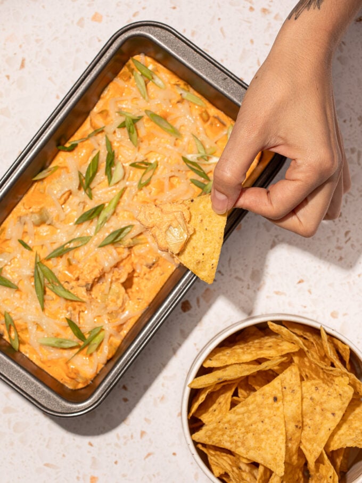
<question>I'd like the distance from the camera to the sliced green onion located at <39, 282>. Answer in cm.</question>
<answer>49.5 cm</answer>
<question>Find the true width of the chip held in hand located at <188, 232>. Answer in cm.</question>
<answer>5.6 cm</answer>
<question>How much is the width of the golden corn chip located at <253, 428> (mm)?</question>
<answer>57 mm</answer>
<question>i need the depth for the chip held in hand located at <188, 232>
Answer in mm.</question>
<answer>459 mm</answer>
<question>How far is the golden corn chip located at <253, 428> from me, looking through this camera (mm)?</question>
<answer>469 mm</answer>
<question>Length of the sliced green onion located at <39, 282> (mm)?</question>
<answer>38 mm</answer>
